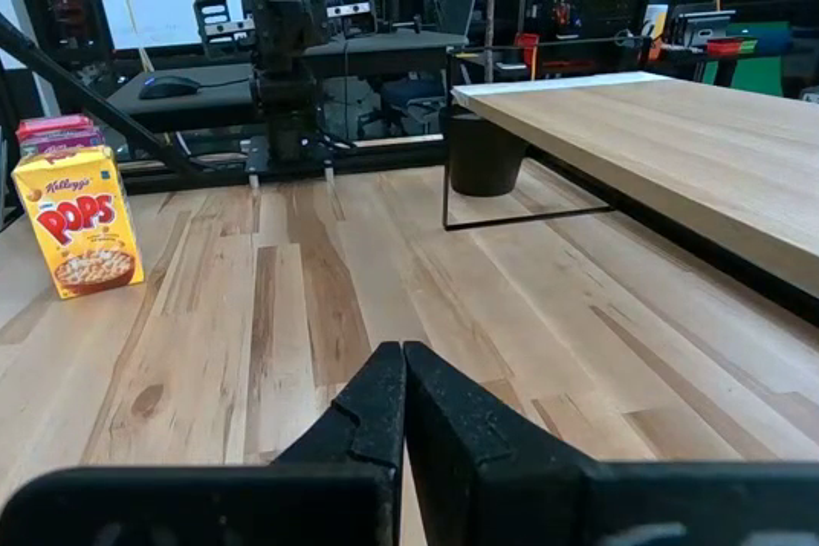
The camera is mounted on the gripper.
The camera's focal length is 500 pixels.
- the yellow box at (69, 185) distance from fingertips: 15.9 in
